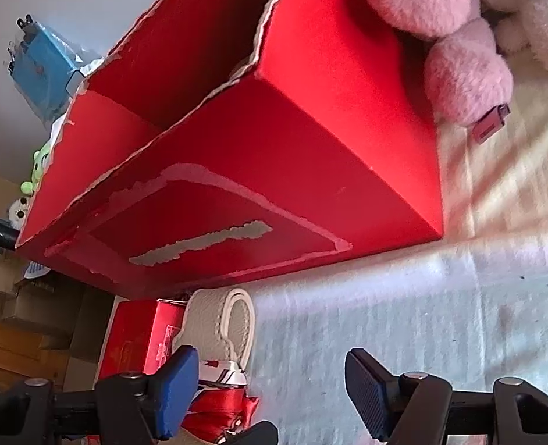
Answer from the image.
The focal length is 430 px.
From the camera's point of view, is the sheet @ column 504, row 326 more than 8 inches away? Nope.
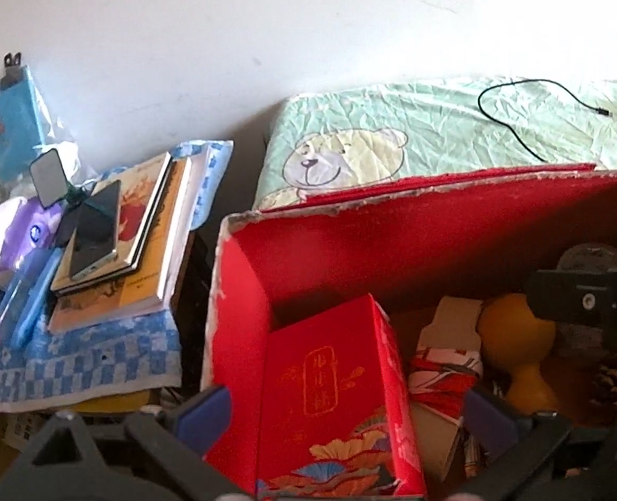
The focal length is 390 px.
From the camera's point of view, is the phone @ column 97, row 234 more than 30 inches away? Nope.
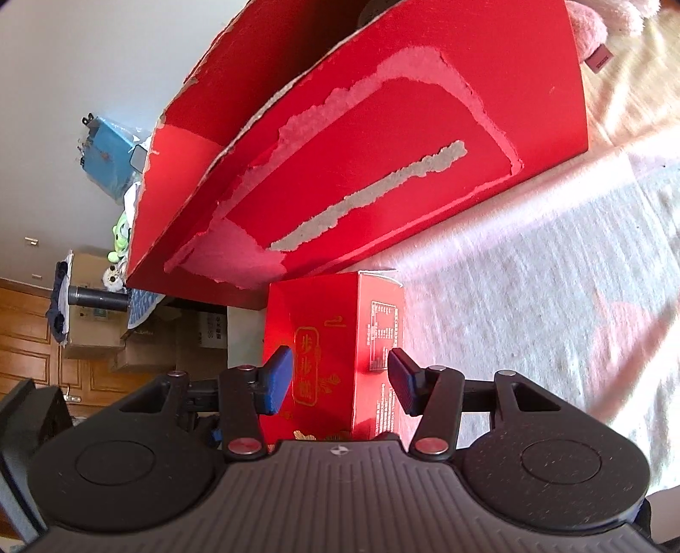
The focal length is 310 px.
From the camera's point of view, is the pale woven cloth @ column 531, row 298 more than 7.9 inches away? Nope.
